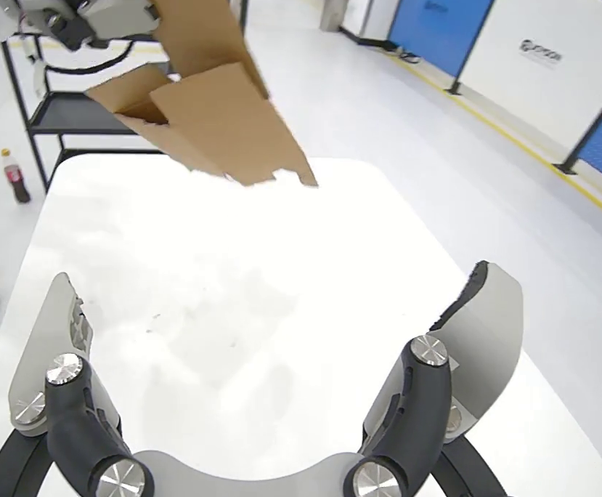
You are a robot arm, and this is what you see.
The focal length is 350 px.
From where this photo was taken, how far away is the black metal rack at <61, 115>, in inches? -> The depth is 43.7 in.
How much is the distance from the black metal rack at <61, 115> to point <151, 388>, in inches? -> Straight line: 47.6 in.
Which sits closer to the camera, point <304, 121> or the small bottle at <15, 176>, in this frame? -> The small bottle at <15, 176> is in front.
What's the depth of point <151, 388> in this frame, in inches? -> About 12.4 in from the camera.
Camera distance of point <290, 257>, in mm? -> Approximately 478 mm.
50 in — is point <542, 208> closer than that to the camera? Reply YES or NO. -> NO
